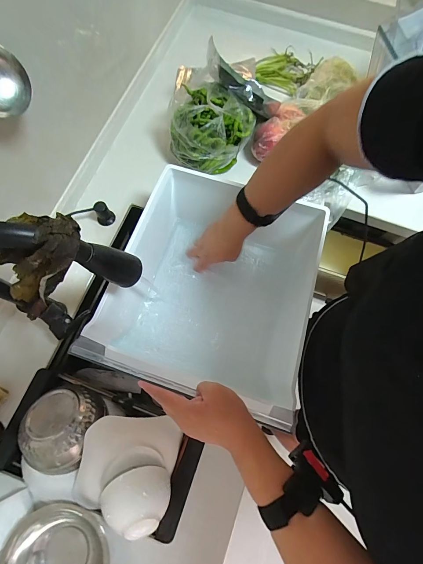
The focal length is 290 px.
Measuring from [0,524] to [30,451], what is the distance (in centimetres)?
14.9

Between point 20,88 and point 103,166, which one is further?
point 103,166

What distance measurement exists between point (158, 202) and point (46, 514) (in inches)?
24.51

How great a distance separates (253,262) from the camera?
68.1 centimetres

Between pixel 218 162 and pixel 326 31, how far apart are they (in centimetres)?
62.7

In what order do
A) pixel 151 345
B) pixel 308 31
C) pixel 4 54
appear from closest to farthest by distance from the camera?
1. pixel 4 54
2. pixel 151 345
3. pixel 308 31

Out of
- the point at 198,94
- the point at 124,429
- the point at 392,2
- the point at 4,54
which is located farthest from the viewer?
the point at 392,2

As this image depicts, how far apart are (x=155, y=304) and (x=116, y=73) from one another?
2.164 feet

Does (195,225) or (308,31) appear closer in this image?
(195,225)

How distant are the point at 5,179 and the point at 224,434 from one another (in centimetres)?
66.0

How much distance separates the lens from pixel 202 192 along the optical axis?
0.616m

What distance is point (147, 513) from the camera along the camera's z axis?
478 mm

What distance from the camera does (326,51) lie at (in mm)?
975

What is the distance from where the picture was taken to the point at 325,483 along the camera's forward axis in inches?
14.27

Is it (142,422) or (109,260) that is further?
(142,422)

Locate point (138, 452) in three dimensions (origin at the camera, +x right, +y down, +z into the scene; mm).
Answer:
(-131, 306, 528)

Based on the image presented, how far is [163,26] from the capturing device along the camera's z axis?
0.817 m

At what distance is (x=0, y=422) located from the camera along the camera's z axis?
580mm

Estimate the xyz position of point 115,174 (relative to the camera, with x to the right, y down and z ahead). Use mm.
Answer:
(-260, -291, 796)

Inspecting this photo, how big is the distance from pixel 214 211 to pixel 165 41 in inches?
23.06

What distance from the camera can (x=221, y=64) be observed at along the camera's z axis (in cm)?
66.5

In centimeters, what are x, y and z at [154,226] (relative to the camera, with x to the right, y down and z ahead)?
(-13.5, -13.2, 69.5)

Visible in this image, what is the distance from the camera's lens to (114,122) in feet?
2.463
